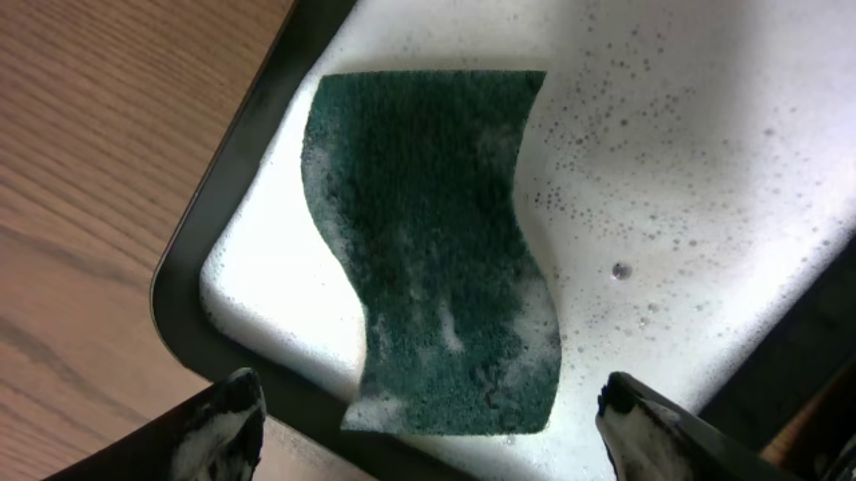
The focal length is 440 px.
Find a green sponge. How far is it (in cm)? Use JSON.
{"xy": [435, 254], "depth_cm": 14.8}
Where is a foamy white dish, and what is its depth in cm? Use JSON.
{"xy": [696, 159], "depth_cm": 15.3}
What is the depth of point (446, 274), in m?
0.150
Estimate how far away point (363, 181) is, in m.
0.141
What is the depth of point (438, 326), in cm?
15.3
